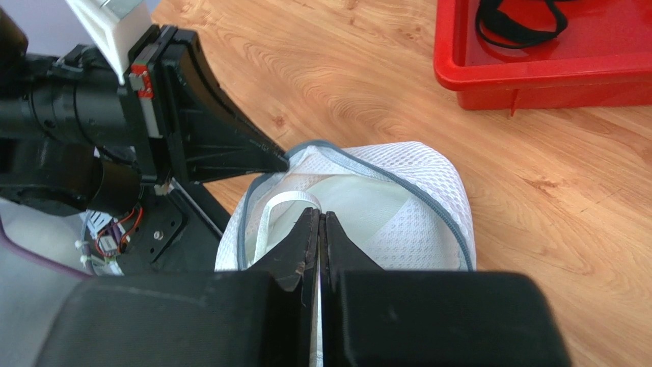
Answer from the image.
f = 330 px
As for the point at <143, 238> and the point at <554, 118>, the farther away is the point at <143, 238>.
As for the point at <171, 220> and the point at <535, 173>, the farther away is the point at <171, 220>.
The point at <136, 251> appears at a camera distance of 40 cm.
Out of the point at <413, 350> and the point at <187, 164>, closest to the camera is the point at <413, 350>.
The distance separating the point at <143, 238> and the point at <554, 118> is roughly 45 cm.
